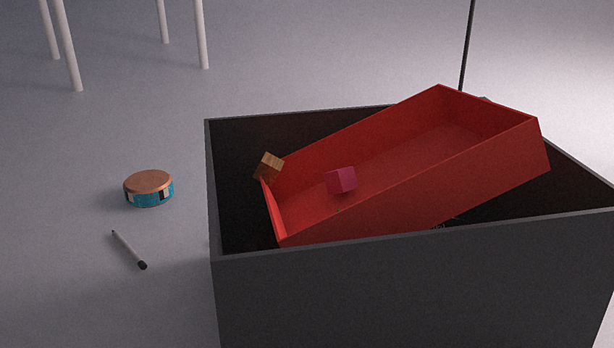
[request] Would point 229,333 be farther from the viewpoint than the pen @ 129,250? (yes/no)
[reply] no
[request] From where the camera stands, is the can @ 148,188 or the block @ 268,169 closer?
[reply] block
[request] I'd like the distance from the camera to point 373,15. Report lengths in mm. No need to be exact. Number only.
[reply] 2280
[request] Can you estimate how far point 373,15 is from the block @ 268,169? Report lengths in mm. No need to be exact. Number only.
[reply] 1827
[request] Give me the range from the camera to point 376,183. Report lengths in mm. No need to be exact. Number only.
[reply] 617
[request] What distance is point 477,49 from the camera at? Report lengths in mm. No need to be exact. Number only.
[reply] 1764
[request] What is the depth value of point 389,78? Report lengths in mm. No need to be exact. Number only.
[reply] 1488
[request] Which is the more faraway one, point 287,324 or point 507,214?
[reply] point 507,214
